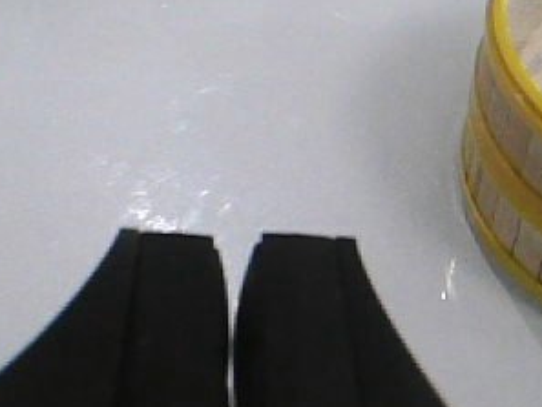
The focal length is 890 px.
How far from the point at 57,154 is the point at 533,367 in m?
0.30

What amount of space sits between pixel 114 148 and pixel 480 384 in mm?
256

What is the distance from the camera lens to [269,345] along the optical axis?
0.305 ft

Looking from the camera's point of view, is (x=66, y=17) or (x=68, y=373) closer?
(x=68, y=373)

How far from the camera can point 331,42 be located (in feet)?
1.99

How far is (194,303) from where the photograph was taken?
98 millimetres

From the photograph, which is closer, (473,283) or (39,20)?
(473,283)

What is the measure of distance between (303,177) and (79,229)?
0.448ft

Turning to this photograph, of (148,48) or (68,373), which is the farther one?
(148,48)

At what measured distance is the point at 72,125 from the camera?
57.6 centimetres

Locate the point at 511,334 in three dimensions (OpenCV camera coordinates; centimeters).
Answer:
(12.3, 6.6, 47.7)

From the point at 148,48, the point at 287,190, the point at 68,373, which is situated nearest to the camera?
the point at 68,373

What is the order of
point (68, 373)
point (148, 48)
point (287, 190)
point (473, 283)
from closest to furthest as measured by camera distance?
point (68, 373)
point (473, 283)
point (287, 190)
point (148, 48)

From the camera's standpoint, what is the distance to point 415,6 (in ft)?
2.04

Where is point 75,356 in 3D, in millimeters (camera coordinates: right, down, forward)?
(-18, 14, 84)

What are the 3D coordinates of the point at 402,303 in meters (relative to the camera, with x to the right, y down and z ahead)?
(0.070, 0.053, 0.490)

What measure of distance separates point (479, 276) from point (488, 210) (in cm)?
3.7

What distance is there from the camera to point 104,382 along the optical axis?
8.1 cm

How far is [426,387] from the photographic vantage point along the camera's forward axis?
0.09m

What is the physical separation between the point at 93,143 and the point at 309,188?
0.14 meters

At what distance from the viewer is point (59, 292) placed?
1.648 ft

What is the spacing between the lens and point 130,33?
0.62 meters

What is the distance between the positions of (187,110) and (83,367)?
1.649 ft
